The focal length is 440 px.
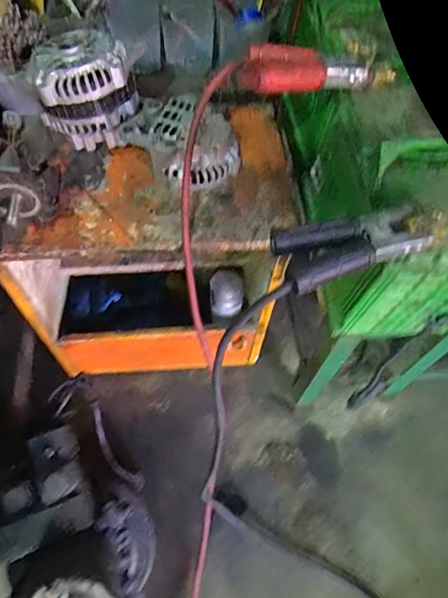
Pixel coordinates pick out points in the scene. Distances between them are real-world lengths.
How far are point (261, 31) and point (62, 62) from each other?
0.35 meters

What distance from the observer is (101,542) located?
62.6 centimetres

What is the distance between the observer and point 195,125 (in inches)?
22.86

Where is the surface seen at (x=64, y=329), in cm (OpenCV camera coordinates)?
(-31.9, 6.1, 88.9)

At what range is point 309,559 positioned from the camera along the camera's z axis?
0.83m

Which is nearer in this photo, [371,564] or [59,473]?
[59,473]

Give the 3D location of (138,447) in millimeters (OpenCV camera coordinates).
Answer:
(-180, 314, 938)

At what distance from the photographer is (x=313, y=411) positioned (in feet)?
3.20

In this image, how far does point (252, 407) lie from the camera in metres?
0.98

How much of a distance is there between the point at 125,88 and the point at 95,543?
633 mm

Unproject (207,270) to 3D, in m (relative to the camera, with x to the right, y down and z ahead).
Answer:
(-0.033, -0.059, 0.908)

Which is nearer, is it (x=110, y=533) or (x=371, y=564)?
(x=110, y=533)

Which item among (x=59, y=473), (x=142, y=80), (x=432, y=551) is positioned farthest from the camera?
(x=432, y=551)

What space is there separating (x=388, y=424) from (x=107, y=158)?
2.509ft

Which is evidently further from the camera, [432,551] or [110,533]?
[432,551]

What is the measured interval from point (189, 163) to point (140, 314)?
0.45 meters

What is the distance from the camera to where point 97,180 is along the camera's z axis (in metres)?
0.64

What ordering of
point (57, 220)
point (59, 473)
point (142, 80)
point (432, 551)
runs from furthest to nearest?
point (432, 551), point (142, 80), point (57, 220), point (59, 473)

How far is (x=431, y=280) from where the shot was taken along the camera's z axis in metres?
0.51

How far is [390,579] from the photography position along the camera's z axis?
82.8 cm

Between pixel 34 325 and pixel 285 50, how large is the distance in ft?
1.84

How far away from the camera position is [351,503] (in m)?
0.88

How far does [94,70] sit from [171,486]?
0.74 meters
